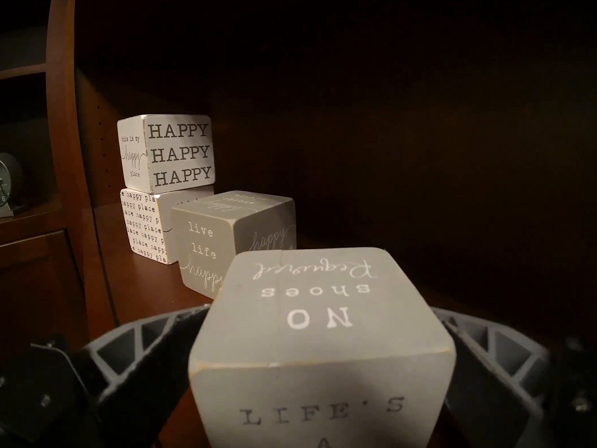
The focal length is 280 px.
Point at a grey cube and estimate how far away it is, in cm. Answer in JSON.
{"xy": [232, 223], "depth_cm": 18.8}
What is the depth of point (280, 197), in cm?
24.9
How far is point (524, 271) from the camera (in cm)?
22.1
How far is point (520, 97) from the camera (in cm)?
19.5
